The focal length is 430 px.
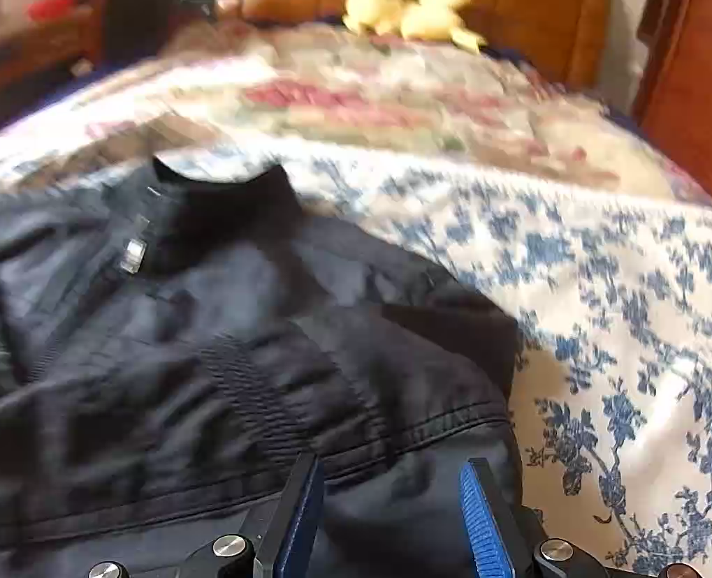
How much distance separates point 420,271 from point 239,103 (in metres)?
0.57

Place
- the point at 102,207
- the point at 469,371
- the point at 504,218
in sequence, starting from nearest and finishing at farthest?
the point at 469,371 < the point at 102,207 < the point at 504,218

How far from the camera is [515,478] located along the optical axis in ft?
0.47

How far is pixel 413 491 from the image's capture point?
14.2 cm

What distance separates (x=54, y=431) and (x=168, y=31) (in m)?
1.50

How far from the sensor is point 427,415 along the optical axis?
0.16 metres

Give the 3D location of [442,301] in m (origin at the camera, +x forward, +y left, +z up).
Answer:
(0.233, -0.047, -0.006)

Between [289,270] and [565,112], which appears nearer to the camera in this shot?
[289,270]

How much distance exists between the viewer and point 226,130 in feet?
1.74

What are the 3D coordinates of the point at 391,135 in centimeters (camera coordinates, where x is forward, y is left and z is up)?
(56.1, -4.5, 21.1)

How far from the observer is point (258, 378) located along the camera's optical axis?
15.7 cm

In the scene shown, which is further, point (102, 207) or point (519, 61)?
point (519, 61)

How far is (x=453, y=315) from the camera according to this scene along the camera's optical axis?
8.42 inches

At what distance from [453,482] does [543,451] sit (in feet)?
0.25

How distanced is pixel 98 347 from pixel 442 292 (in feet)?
0.66

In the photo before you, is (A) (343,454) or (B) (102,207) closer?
(A) (343,454)

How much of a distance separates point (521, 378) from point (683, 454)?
0.11 m

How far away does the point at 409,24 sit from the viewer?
117.9 cm

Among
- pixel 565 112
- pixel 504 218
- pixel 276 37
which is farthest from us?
pixel 276 37

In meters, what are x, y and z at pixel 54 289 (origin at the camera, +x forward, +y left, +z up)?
(0.249, 0.212, 0.009)

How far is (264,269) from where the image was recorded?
26.3 centimetres

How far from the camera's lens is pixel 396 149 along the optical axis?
0.51 meters

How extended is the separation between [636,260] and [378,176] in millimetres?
267
